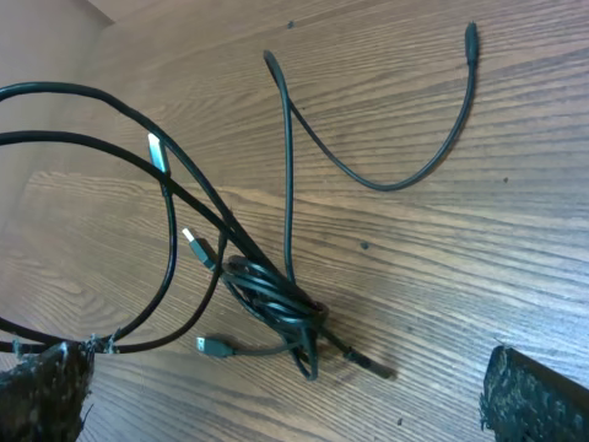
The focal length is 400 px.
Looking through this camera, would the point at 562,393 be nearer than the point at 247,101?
Yes

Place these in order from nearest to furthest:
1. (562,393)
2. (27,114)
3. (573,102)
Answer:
(562,393) < (573,102) < (27,114)

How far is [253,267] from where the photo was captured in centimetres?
21.9

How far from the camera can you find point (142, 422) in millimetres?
372

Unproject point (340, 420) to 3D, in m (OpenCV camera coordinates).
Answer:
(0.030, 0.131, 0.261)

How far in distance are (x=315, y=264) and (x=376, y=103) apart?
146 mm

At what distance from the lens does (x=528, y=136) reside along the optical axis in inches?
9.96

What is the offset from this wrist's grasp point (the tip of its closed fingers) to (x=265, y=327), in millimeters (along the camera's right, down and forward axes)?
(-23, 52, 230)

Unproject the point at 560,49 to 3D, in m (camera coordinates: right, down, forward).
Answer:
(0.175, -0.113, 0.260)

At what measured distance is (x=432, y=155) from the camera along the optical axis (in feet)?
0.951

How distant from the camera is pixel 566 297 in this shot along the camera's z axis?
21.1 cm

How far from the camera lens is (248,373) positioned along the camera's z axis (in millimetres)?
319

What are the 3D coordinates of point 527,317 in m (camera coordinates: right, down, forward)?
(0.128, 0.053, 0.219)

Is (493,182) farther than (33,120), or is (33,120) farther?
(33,120)

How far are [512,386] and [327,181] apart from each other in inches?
10.53

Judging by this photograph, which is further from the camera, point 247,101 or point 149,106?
point 149,106

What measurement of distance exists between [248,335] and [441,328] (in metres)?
0.159

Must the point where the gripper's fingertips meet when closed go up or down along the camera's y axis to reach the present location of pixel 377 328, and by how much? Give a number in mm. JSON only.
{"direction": "down", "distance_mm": 38}

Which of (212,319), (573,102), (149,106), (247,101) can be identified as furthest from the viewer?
(149,106)

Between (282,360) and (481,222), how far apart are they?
0.173m

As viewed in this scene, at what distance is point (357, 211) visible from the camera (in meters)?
0.311

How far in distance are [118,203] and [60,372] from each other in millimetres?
524

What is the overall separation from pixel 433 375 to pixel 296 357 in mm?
100

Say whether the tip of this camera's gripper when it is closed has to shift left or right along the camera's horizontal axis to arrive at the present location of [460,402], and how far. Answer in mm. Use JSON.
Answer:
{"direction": "right", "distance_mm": 94}

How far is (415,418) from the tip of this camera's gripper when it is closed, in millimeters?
177

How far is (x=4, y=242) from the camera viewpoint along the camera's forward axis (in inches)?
31.89

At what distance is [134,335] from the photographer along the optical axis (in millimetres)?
427
